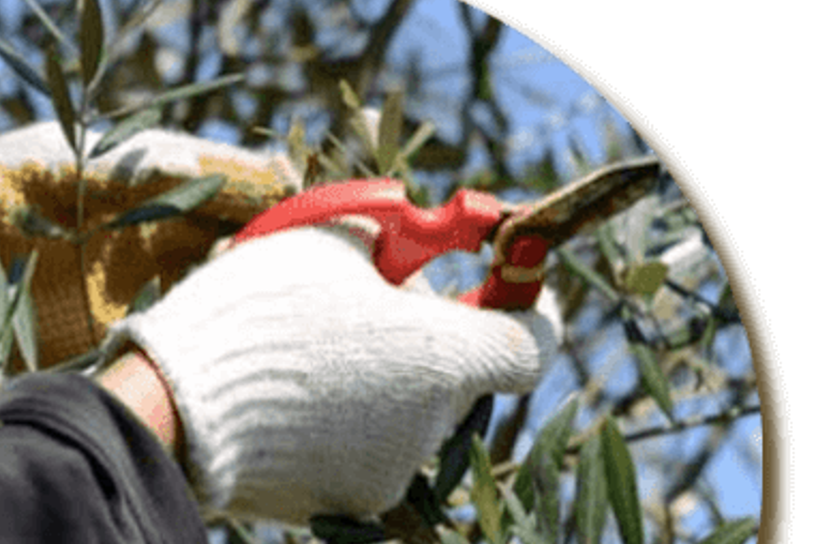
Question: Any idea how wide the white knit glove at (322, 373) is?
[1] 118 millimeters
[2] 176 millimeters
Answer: 1

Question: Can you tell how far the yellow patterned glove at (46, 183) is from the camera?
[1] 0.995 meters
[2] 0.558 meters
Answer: 1

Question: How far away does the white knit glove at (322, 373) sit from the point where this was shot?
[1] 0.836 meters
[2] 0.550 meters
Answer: 1

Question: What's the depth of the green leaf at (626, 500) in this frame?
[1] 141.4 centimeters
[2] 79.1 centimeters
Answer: 2

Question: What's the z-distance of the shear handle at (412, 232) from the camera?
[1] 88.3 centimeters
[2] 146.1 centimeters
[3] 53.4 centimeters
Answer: 1

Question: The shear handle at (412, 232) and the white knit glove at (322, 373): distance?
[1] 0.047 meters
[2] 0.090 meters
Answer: 2

